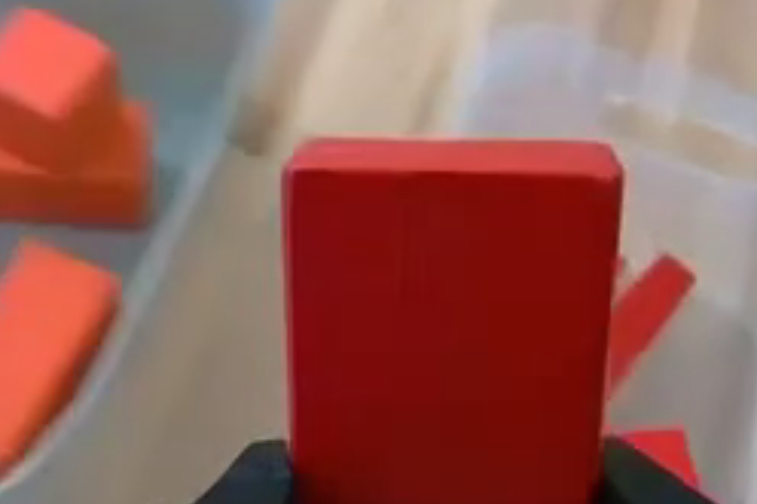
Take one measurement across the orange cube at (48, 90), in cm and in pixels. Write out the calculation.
Actual span: about 3.9 cm
Endpoints: (15, 150), (82, 30)
Apparent span = sqrt((82 - 15)^2 + (150 - 30)^2) = 137 px
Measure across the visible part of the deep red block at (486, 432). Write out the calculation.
Actual span: about 2.9 cm
Endpoints: (291, 432), (599, 432)
Apparent span = 599 - 291 = 308 px
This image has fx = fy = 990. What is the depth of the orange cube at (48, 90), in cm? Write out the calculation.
Depth = focal length * actual span / apparent span = 990 * 3.9 / 137 = 28.2 cm
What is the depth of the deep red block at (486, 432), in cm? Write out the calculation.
Depth = focal length * actual span / apparent span = 990 * 2.9 / 308 = 9.3 cm
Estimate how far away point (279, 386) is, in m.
0.307
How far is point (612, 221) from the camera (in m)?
0.086
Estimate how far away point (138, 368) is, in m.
0.302
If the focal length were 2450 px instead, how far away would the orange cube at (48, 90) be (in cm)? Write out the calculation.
Depth = focal length * actual span / apparent span = 2450 * 3.9 / 137 = 69.7 cm
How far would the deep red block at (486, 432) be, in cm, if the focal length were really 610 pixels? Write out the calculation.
Depth = focal length * actual span / apparent span = 610 * 2.9 / 308 = 5.7 cm
